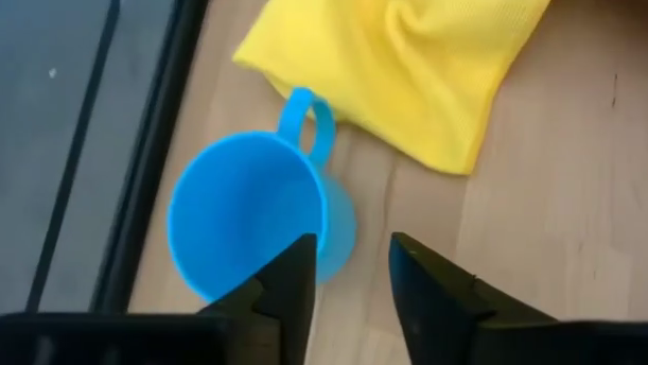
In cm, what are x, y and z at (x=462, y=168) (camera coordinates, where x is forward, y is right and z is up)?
(20.6, 8.4, 0.9)

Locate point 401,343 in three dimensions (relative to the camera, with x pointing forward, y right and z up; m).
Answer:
(0.207, 0.047, -0.098)

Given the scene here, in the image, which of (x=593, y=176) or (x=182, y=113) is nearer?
(x=593, y=176)

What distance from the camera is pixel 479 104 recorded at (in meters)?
0.21

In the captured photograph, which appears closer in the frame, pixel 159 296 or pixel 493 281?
pixel 493 281

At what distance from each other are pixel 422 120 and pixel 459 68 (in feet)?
0.13

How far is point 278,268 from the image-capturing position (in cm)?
7.6

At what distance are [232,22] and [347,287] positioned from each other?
0.780ft

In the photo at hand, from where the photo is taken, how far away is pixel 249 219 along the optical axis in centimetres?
18.4

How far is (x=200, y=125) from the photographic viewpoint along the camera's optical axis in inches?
11.13

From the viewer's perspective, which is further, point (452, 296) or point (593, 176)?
point (593, 176)

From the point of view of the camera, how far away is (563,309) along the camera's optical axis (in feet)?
0.62

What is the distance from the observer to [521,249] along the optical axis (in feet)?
0.66

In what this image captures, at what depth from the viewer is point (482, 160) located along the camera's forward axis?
21.5cm

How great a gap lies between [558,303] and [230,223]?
0.18m

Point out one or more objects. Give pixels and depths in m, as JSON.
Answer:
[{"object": "blue mug", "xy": [255, 219], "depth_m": 0.186}]

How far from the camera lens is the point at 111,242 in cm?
27.8

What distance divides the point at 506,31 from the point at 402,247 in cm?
16.7
